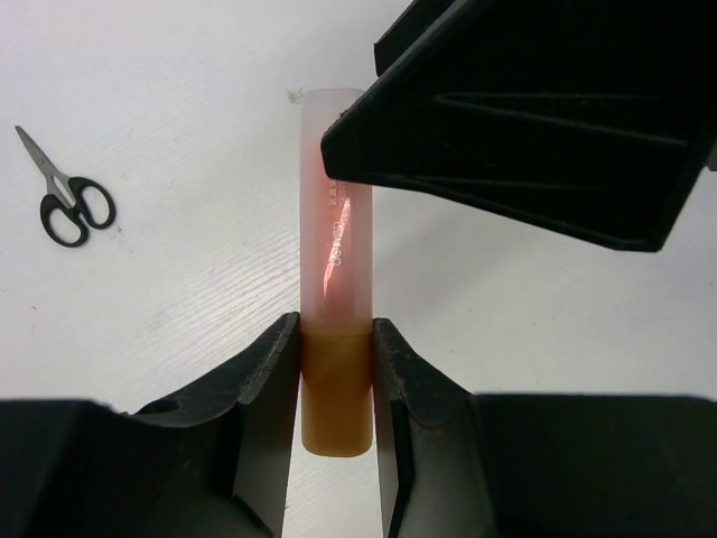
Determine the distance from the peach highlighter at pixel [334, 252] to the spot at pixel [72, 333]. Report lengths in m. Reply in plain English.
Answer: Measured point to point, the peach highlighter at pixel [334, 252] and the spot at pixel [72, 333] are 0.337 m apart.
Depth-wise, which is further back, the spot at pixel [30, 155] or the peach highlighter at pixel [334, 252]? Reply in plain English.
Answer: In terms of distance to the camera, between the spot at pixel [30, 155] and the peach highlighter at pixel [334, 252] the larger belongs to the spot at pixel [30, 155].
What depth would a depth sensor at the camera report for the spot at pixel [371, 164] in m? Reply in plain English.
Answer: In this image, the depth of the spot at pixel [371, 164] is roughly 0.110 m.
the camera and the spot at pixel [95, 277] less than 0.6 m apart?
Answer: yes
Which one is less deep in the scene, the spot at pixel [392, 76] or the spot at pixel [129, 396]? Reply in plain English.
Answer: Checking the spot at pixel [392, 76] against the spot at pixel [129, 396], the one with less depth is the spot at pixel [392, 76].
